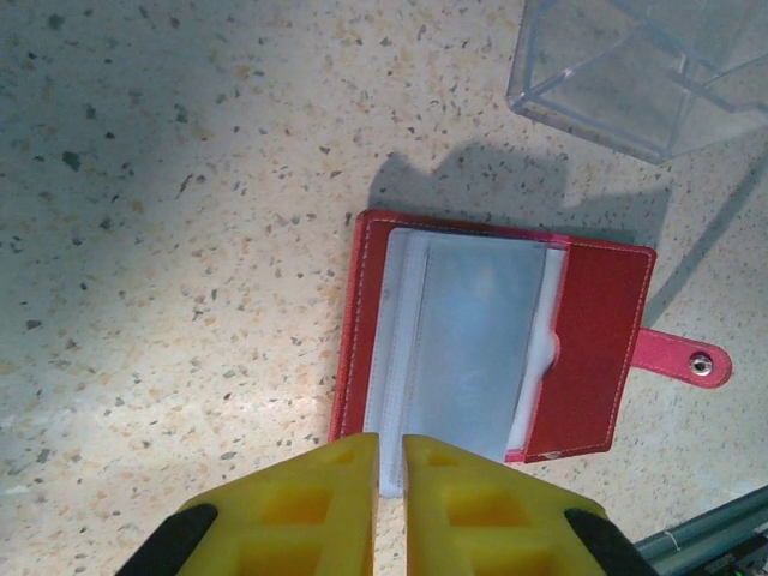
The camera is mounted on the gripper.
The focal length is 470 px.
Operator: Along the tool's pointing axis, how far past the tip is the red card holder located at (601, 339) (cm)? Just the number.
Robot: 11.7
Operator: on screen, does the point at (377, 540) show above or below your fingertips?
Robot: below
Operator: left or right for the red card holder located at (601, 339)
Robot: right
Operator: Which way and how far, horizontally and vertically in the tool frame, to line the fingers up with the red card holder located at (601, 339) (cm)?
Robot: right 9.8, down 4.7
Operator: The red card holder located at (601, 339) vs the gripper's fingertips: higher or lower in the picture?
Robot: higher
